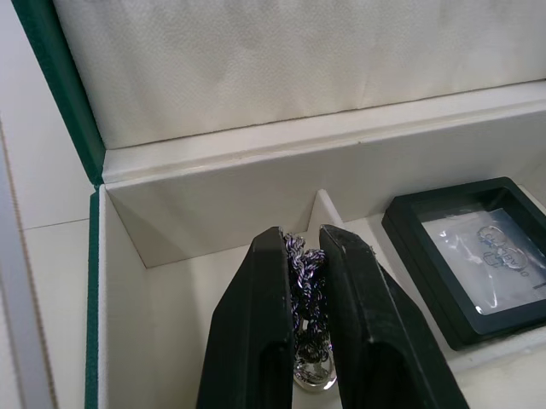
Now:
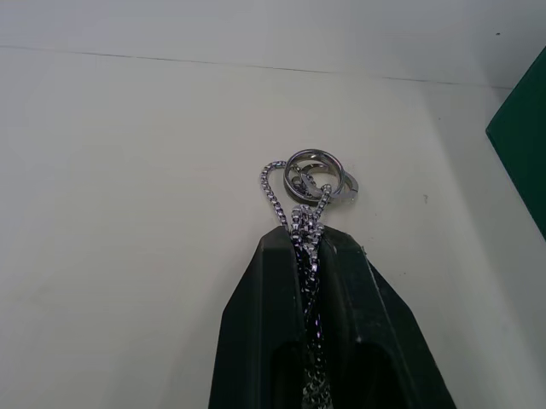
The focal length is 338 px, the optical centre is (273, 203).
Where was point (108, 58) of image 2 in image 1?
out of view
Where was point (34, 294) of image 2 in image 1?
out of view
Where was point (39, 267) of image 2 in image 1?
out of view
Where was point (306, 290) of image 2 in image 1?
on the gripper
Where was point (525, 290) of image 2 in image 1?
out of view
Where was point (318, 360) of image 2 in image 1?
on the gripper
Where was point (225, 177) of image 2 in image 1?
out of view
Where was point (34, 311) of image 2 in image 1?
out of view
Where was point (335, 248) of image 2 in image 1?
on the gripper
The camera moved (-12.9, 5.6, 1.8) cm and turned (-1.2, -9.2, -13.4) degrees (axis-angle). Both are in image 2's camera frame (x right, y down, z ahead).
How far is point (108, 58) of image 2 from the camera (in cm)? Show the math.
Same point in image 1: out of view, so can't triangulate
Estimated depth ≈ 17.4 cm
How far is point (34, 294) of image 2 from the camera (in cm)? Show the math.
Same point in image 1: out of view, so can't triangulate
Estimated depth ≈ 9.5 cm
